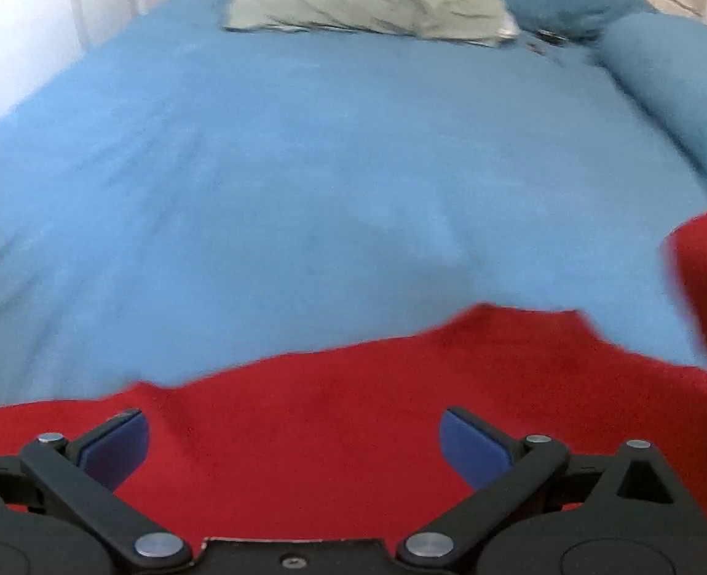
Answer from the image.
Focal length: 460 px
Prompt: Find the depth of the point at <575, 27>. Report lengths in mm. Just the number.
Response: 963

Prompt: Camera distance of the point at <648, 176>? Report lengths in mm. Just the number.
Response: 526

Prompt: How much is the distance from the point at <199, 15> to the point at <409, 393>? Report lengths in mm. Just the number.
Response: 1042

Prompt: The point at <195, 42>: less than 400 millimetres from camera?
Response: No.

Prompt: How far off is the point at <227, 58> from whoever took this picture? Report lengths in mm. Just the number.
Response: 719

